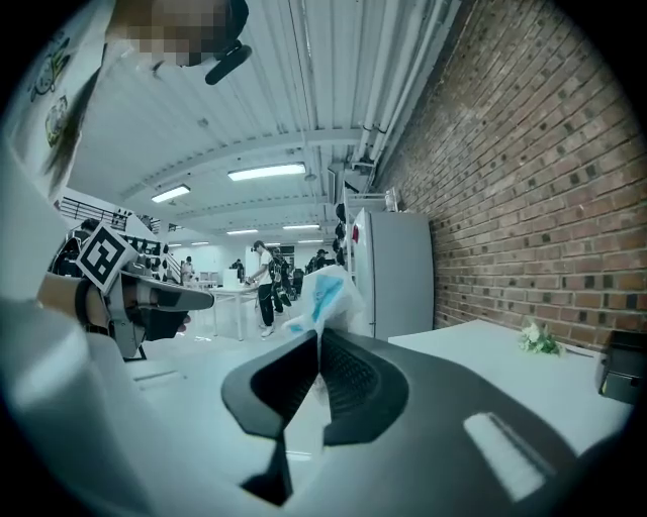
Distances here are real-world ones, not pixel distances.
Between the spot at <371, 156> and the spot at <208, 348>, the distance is 3.35 metres.
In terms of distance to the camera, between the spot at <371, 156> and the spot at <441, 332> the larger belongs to the spot at <371, 156>.
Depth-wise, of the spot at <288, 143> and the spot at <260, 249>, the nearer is the spot at <288, 143>.
